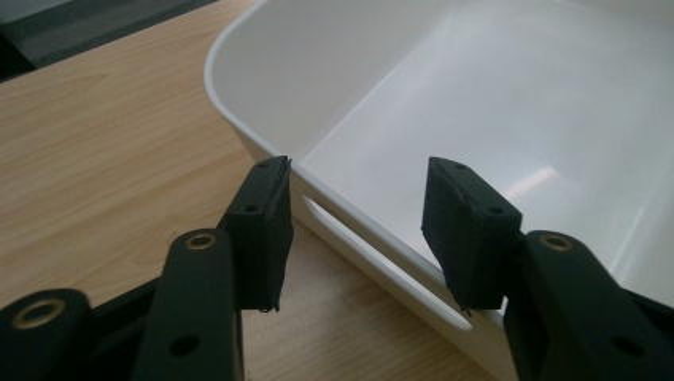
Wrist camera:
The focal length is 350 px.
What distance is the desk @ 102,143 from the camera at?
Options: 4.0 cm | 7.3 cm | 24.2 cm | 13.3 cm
24.2 cm

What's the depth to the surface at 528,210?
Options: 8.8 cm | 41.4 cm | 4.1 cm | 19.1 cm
19.1 cm

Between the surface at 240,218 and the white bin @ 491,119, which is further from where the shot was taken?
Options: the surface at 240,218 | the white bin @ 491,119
the white bin @ 491,119

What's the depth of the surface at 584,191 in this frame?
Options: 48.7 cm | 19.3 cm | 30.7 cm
19.3 cm

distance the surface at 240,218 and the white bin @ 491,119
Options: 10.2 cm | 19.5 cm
19.5 cm

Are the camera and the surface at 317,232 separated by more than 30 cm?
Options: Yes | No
No

